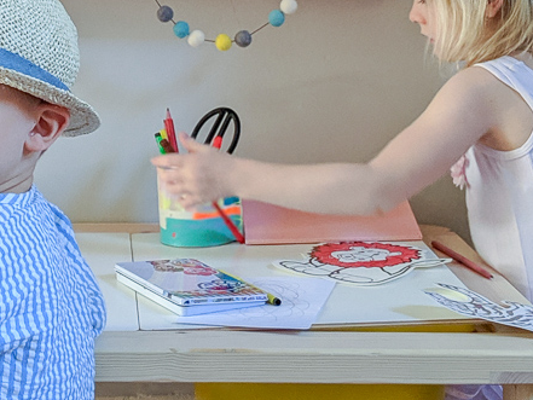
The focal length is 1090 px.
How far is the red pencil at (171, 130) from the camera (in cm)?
149.2
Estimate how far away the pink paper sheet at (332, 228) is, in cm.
156.5
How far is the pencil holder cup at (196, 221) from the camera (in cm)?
153.6
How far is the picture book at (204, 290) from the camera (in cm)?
130.9
